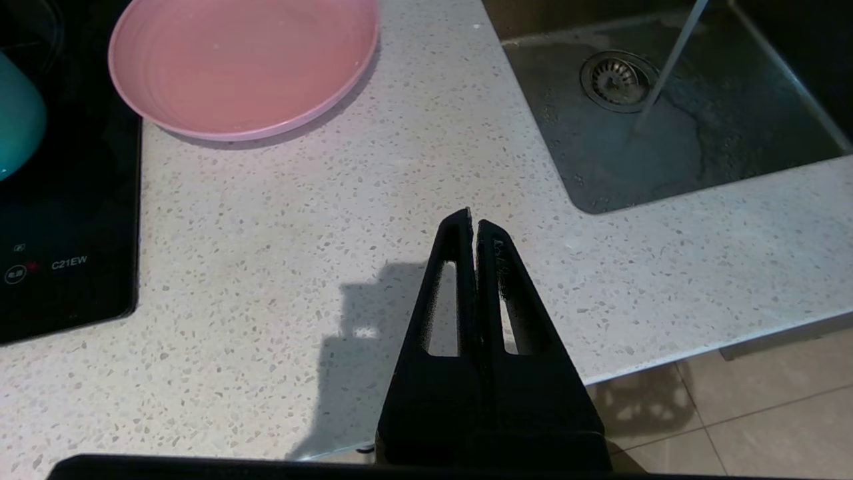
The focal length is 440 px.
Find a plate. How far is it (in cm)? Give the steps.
Position in the image: (242, 63)
Edges: (108, 71), (364, 71)
Size in pixels = 364 − 108 = 256 px
Physical size ≈ 18.0 cm
Depth = focal length × physical size ÷ size in pixels = 440 × 18.0 ÷ 256 = 30.9 cm
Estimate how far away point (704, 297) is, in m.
0.260
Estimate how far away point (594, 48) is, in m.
0.638
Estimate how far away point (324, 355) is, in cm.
24.4
